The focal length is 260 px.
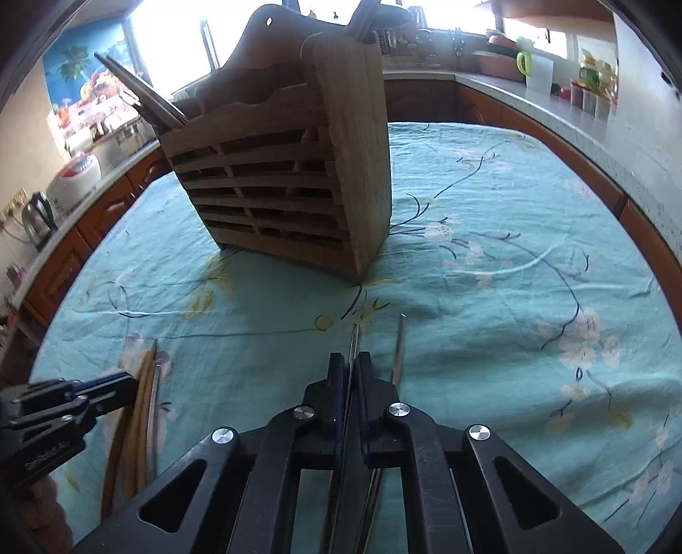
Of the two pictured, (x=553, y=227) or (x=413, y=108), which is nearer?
(x=553, y=227)

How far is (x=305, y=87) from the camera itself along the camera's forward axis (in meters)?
0.077

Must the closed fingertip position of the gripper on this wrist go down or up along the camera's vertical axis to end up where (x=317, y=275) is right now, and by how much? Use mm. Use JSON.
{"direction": "up", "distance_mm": 48}

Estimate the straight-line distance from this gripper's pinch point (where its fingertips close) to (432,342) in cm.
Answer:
4.4

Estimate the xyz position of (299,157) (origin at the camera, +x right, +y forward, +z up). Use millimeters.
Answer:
(-21, 106, 61)

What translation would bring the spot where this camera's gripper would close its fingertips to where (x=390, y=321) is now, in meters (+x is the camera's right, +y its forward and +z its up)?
(0.023, 0.011, 0.021)

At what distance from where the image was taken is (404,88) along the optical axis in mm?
791

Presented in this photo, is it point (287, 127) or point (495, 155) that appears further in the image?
point (495, 155)

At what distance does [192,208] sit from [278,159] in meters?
0.246

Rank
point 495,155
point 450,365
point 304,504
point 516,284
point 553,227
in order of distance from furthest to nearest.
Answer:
point 495,155
point 553,227
point 516,284
point 450,365
point 304,504

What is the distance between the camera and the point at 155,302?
18.4 cm

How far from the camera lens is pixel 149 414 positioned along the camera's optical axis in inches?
4.71

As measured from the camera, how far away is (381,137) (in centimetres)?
12.5

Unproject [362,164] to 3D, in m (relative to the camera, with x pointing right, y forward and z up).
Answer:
(0.008, 0.119, 0.063)

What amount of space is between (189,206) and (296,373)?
11.50 inches

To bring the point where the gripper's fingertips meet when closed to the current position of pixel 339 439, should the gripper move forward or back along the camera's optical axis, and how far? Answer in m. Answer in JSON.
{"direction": "back", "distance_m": 0.057}

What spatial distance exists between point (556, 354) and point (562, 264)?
0.076m

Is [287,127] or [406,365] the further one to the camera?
[406,365]

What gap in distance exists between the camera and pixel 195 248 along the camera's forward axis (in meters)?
0.222

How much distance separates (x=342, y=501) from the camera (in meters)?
0.085

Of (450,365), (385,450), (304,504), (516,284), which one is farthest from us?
(516,284)

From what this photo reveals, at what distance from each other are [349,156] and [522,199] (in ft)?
0.598

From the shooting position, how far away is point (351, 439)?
10.4cm

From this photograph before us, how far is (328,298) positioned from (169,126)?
164 mm

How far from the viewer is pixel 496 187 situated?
207 millimetres

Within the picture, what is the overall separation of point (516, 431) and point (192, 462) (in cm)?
12.6

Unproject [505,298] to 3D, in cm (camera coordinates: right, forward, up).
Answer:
(9.3, 13.4, -0.3)
